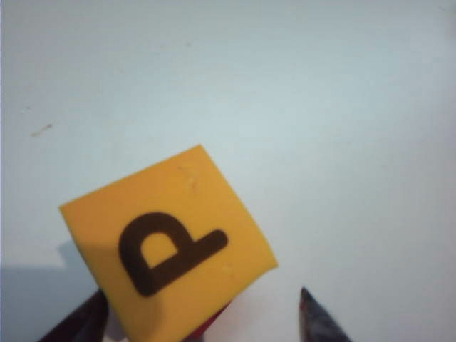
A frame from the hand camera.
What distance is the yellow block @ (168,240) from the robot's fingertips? ~2.1 centimeters
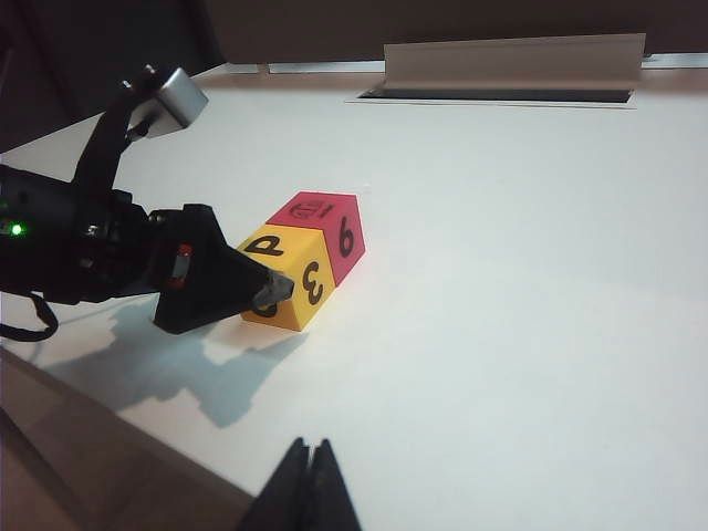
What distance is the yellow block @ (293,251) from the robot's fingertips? ~23.5 centimeters
